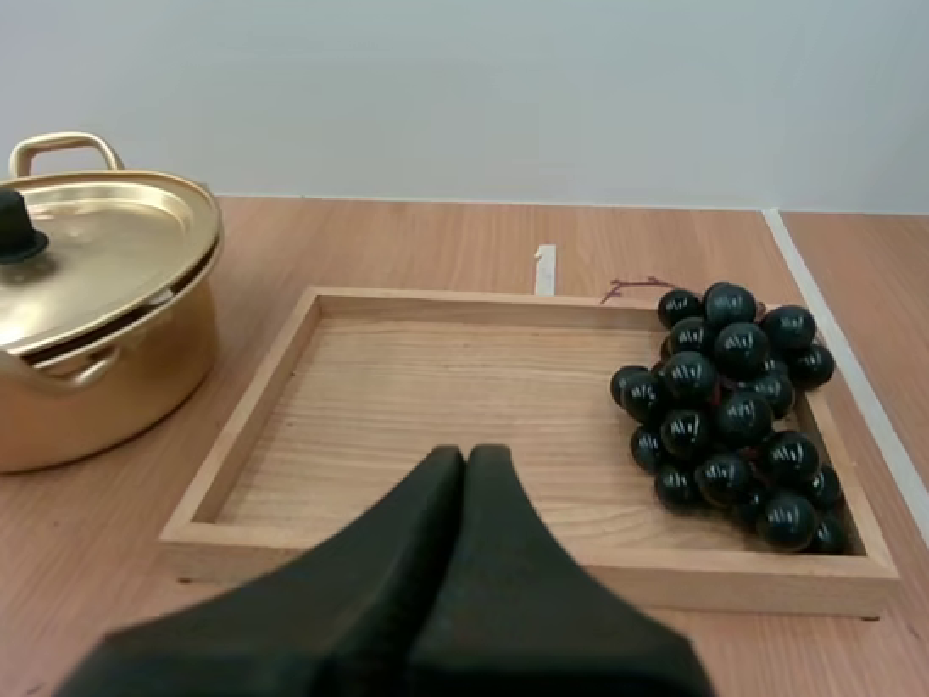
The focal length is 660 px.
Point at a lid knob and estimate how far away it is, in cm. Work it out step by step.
Location: (21, 243)
Edges: (22, 197), (22, 260)
Size in the image = 260 − 197 = 63 px
True size ≈ 2.7 cm
Depth = focal length × true size ÷ size in the image = 660 × 2.7 ÷ 63 = 28.3 cm
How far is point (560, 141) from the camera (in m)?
0.468
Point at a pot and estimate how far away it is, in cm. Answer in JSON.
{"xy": [107, 255], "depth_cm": 29.5}
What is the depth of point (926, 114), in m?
0.447
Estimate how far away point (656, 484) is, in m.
0.263
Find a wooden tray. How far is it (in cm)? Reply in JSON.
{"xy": [372, 379], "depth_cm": 32.6}
